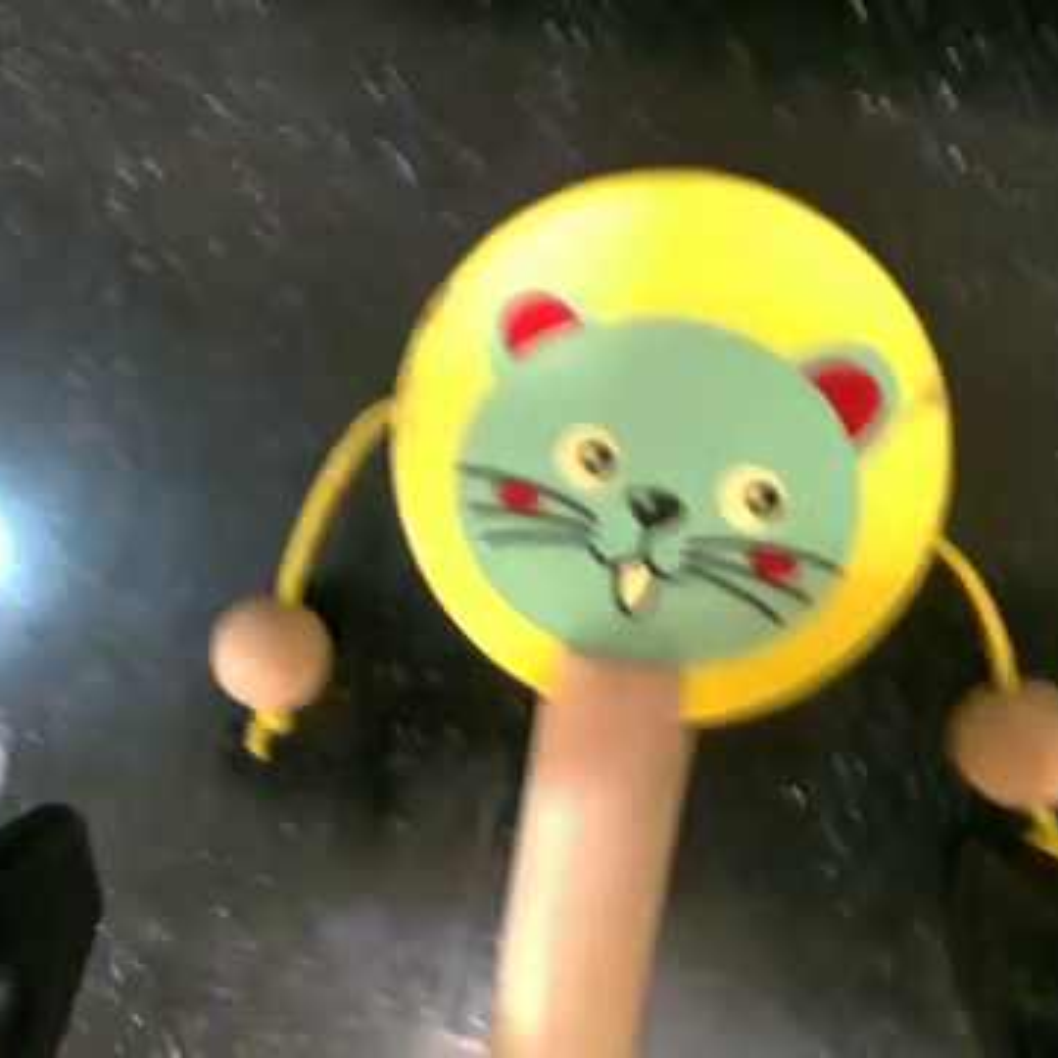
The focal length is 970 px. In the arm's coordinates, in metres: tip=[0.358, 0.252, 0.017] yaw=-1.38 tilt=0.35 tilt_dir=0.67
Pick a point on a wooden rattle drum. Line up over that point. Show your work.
Wooden rattle drum: pixel (665, 412)
Spot straight below the gripper: (535, 833)
Error right in the image ≈ 0.011 m
Error up in the image ≈ 0.044 m
Image right, in the arm's axes = (cos(yaw), sin(yaw)) = (cos(-1.38), sin(-1.38)) = (0.190, -0.982)
Image up, in the arm's axes = (-sin(yaw), cos(yaw)) = (0.982, 0.190)
Move = error right × image right + error up × image up = 0.011 × (0.190, -0.982) + 0.044 × (0.982, 0.190) = (0.045, -0.002) m
New position = tip + move = (0.358, 0.252) + (0.045, -0.002) = (0.403, 0.250) m
Distance to move = √(0.045² + (-0.002)²) = 0.045 m
Lined up before moving (within 0.02 m)? 0.045 ≥ 0.02, so no
